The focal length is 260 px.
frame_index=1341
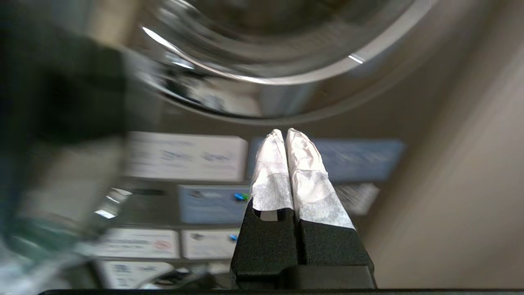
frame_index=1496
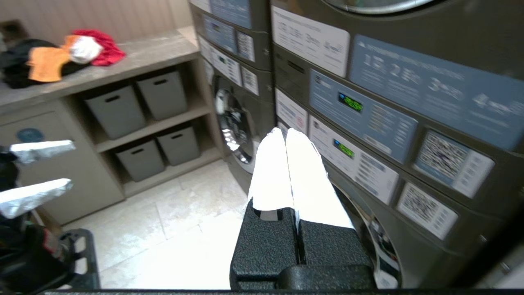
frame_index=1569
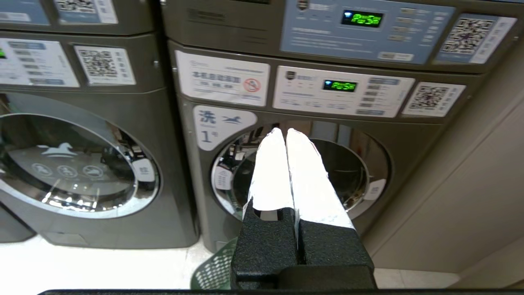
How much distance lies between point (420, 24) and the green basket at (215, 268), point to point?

They're about 36.1 in apart.

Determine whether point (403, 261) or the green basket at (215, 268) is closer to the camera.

The green basket at (215, 268) is closest.

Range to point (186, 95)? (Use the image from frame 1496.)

69.4 in.

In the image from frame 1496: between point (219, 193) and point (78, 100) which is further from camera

Point (219, 193) is further away.

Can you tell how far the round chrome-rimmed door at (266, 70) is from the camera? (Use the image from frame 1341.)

Close to 14.6 in.

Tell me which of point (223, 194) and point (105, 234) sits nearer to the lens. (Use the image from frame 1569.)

Point (223, 194) is nearer the lens.

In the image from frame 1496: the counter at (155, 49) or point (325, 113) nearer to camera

It looks like point (325, 113) is nearer.

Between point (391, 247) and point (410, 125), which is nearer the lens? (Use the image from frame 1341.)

Point (410, 125) is nearer.

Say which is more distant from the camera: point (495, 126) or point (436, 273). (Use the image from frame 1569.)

Looks like point (436, 273).

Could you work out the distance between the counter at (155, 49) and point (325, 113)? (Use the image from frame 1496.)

approx 49.7 in

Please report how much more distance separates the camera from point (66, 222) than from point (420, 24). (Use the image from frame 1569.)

Point (66, 222) sits 21.5 in further back.

